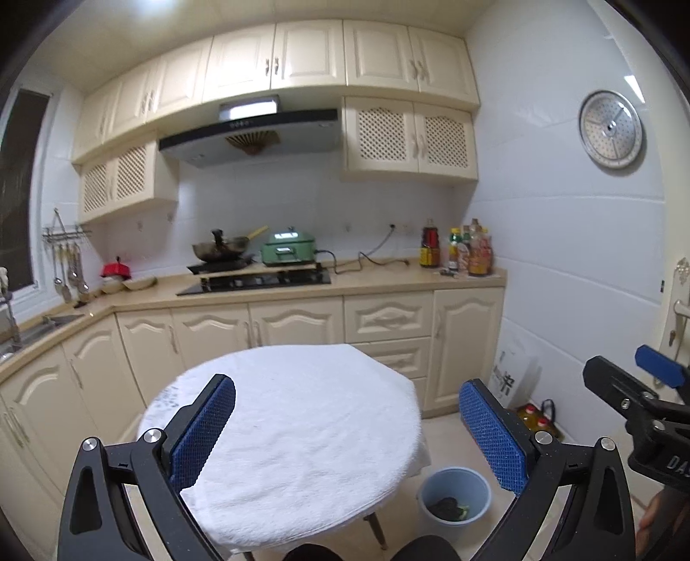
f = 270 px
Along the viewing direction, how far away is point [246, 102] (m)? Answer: 1.028 m
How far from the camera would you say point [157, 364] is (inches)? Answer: 45.7 in
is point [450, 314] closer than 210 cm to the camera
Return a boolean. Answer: True
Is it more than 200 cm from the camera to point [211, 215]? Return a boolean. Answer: False
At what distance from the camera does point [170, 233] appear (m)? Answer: 1.539 m
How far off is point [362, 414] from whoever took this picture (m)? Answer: 0.423 m
